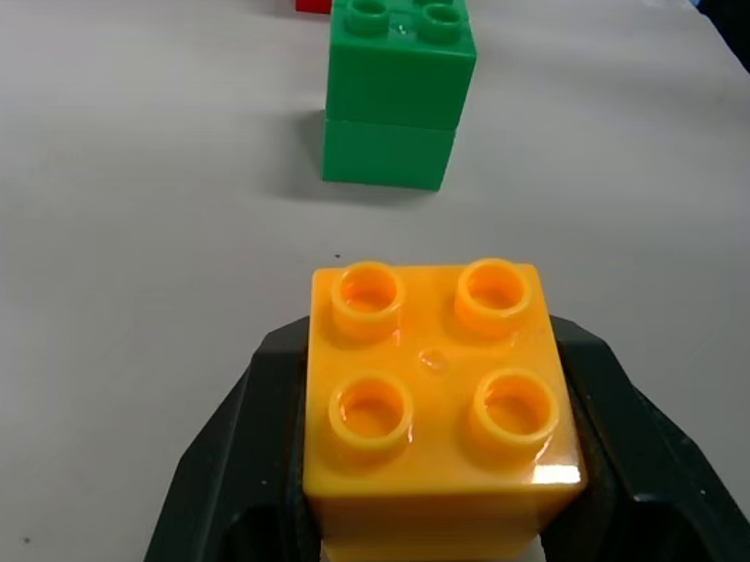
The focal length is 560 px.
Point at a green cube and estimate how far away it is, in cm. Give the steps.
Pixel: (366, 153)
Opposite edges: (324, 150), (447, 160)
Apparent size = √((447 − 324)² + (160 − 150)²) = 123 px
True size ≈ 3.0 cm
Depth = focal length × true size ÷ apparent size = 560 × 3.0 ÷ 123 = 13.7 cm
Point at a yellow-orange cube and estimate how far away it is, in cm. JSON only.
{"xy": [443, 456], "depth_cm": 6.4}
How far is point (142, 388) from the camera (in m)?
0.097
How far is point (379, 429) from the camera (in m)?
0.067
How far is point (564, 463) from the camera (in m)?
0.064
